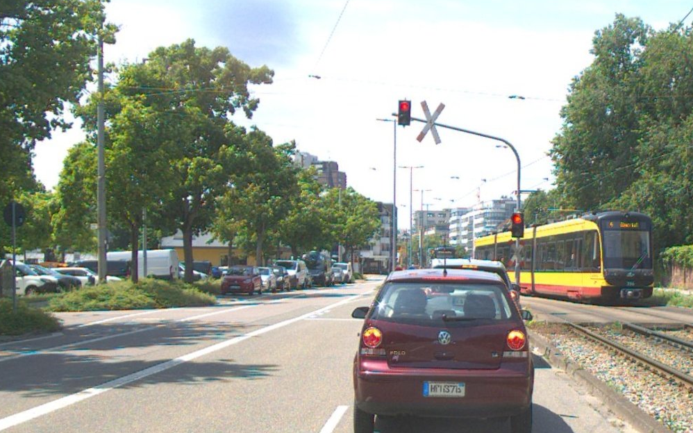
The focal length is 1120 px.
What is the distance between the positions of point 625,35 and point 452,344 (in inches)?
2864

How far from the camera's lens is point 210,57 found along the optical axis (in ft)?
184

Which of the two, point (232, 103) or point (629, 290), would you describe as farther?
point (232, 103)

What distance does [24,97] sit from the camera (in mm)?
28512

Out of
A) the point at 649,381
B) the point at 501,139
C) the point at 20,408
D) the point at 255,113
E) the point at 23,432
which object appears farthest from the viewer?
the point at 255,113

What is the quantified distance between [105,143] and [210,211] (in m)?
11.1

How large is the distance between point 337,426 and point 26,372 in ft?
24.2

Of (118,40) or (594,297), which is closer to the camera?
(118,40)

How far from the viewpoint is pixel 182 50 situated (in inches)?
2192

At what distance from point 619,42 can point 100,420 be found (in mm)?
71219

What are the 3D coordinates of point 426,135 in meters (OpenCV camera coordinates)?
(2.48, -2.40, 34.97)

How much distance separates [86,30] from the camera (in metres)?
28.3

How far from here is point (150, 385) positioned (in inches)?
558

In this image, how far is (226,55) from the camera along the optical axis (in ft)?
185

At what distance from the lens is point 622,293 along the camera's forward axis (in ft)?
136

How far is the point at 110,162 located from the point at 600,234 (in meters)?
19.1

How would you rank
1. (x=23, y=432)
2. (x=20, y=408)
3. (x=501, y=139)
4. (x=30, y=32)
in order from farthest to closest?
1. (x=501, y=139)
2. (x=30, y=32)
3. (x=20, y=408)
4. (x=23, y=432)

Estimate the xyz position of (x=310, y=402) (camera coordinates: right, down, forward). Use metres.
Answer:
(-0.40, 1.96, 12.39)

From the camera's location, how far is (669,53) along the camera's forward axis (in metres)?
73.5

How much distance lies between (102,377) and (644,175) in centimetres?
6068

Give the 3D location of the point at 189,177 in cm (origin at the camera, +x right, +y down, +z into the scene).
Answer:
(-750, -176, 5522)

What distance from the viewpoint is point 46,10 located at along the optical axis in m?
26.8

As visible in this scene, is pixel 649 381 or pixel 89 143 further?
pixel 89 143
